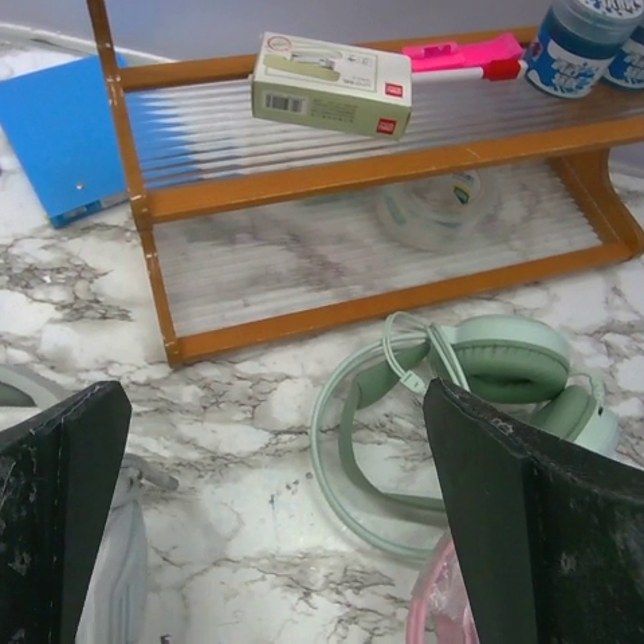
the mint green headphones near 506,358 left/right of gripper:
right
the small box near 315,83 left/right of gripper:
right
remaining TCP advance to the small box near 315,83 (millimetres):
281
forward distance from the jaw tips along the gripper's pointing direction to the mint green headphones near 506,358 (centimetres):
15.8
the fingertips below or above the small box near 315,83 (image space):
below
